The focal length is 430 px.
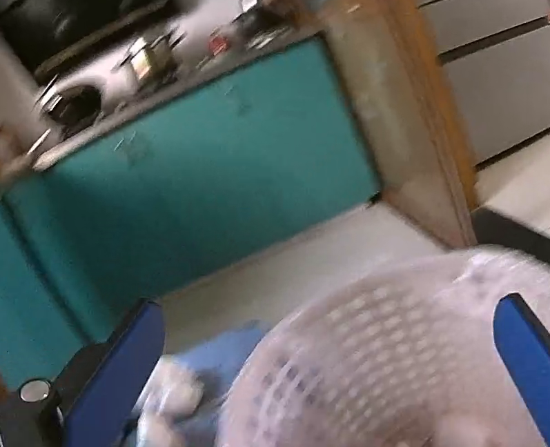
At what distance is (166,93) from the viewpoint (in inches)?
60.88

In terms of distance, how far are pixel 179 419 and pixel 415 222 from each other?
1.260m

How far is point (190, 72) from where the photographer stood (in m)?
1.796

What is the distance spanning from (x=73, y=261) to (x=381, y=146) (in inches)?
50.60

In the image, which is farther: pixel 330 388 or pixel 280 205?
pixel 280 205

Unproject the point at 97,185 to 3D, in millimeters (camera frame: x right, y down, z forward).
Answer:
(-721, -140, 1611)

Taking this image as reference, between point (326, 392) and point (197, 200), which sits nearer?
point (326, 392)

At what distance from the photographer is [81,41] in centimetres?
179.4

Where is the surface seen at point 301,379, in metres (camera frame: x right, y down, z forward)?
(0.022, 0.144, 0.375)

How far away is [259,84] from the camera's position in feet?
5.163

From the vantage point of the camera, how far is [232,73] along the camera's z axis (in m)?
1.551

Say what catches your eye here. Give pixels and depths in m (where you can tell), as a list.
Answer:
- silver fridge (477, 12): 1.396 m
- basket (373, 412)

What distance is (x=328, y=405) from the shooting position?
0.375m

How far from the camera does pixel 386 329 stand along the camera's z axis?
1.346 feet

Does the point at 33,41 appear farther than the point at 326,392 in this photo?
Yes

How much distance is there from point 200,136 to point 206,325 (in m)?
0.709

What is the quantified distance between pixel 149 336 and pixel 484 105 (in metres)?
1.731

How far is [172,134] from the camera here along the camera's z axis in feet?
5.226
